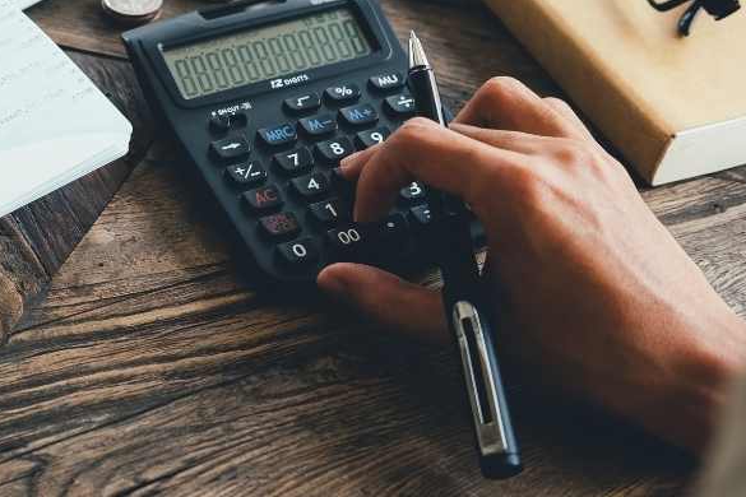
Input: Of the spot at pixel (580,376) and the spot at pixel (575,57), which is a longer way from the camera?
Output: the spot at pixel (575,57)
Input: Looking at this photo, what's the depth of the calculator?
Output: 61.4 cm
Input: how far the black pen at (467,300) from the calculator at (286,122)
Output: 9.8 cm
Input: Depth reading at the black pen?
Output: 55.2 cm
Input: How far off is the spot at pixel (364,279) from whoever took this picture?
Output: 57.0 cm
